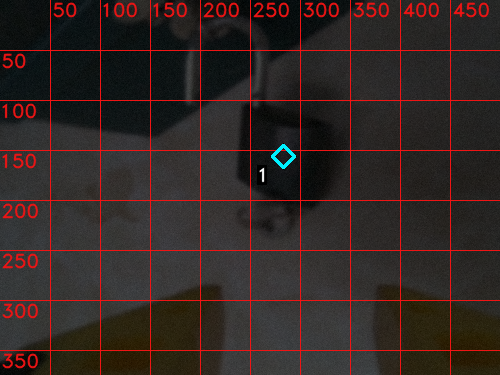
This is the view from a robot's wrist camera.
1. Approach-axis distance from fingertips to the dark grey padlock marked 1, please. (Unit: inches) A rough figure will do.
2 inches
